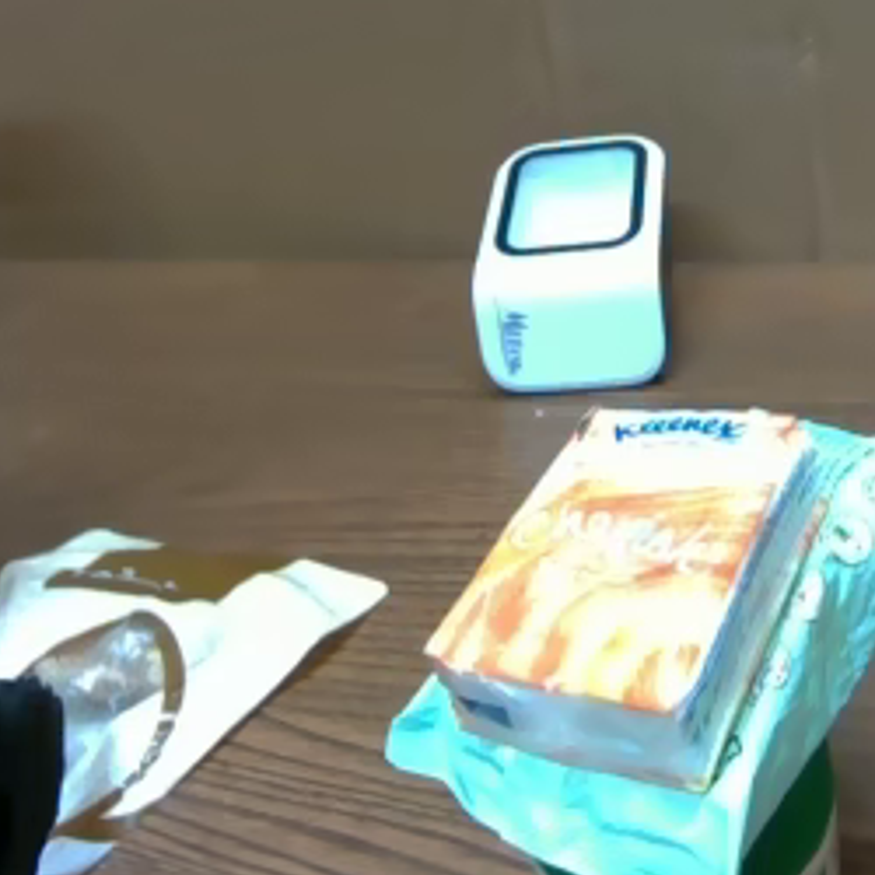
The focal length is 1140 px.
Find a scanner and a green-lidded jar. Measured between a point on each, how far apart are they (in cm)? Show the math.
Scanner: at (572, 260), depth ~ 53.1 cm
Green-lidded jar: at (799, 852), depth ~ 22.0 cm
Difference in the image plane ~ 14.4 cm
Depth difference = 53.1 - 22.0 = 31.1 cm
Straight-line distance = sqrt(difference in the image plane**2 + depth difference**2) = sqrt(14.4**2 + 31.1**2) = 34.3 cm
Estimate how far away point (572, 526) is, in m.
0.23
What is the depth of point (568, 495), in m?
0.23
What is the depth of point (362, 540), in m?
0.46
